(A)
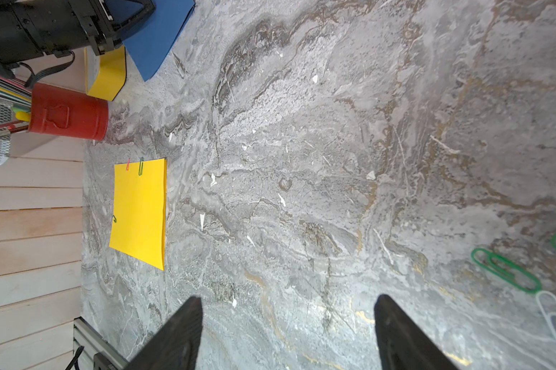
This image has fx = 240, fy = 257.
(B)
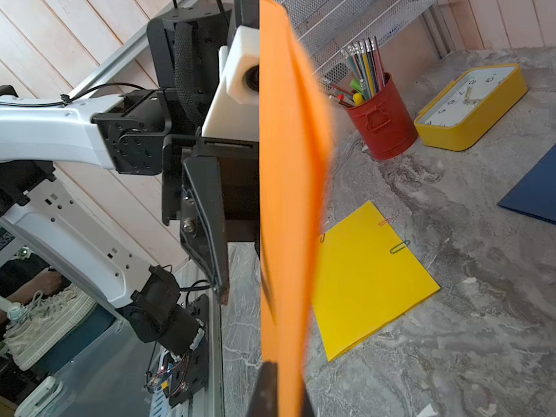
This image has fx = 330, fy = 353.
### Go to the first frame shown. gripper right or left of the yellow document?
right

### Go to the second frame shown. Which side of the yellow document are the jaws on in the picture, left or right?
left

